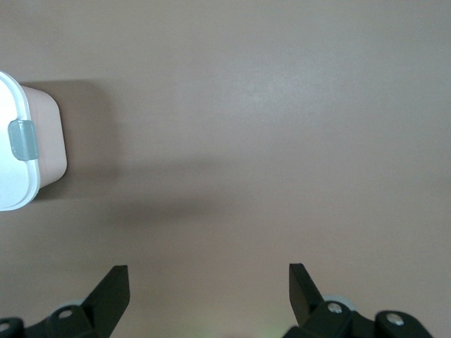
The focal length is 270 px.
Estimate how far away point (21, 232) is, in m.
0.630
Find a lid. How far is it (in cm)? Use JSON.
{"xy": [19, 154], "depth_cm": 43.6}
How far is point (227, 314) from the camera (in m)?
0.668
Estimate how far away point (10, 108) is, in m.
0.428
